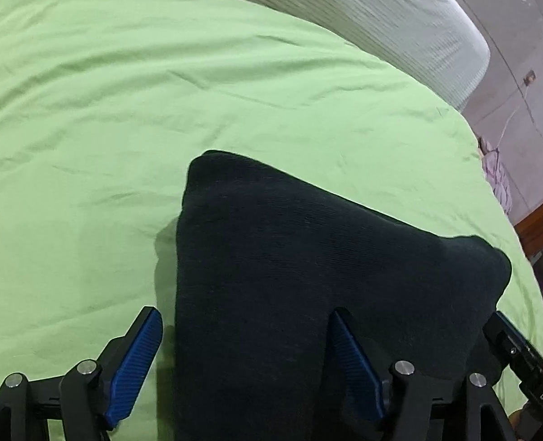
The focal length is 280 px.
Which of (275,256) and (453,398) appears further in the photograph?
(275,256)

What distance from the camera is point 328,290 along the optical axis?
12.3cm

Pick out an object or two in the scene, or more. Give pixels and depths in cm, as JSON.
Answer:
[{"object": "green bedsheet", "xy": [69, 138], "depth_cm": 15.4}, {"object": "dark navy pants", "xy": [295, 296], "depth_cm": 11.7}]

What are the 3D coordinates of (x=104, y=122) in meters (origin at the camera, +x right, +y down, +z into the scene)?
(-0.119, -0.073, 0.167)

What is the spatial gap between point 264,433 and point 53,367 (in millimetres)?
107

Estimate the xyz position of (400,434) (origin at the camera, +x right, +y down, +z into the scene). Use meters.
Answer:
(0.032, 0.049, 0.045)

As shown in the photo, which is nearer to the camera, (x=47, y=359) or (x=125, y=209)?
(x=47, y=359)

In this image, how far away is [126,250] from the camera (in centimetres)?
13.7

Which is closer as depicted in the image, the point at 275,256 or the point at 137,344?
the point at 137,344

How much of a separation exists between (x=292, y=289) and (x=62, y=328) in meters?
0.118

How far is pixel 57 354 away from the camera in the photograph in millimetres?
95

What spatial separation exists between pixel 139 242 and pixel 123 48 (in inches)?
7.97

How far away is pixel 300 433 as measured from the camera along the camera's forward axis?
0.290ft

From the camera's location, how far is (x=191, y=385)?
95 millimetres

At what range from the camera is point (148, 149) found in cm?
16.9

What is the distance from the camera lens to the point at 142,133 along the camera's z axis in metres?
0.173

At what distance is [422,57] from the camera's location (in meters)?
0.547
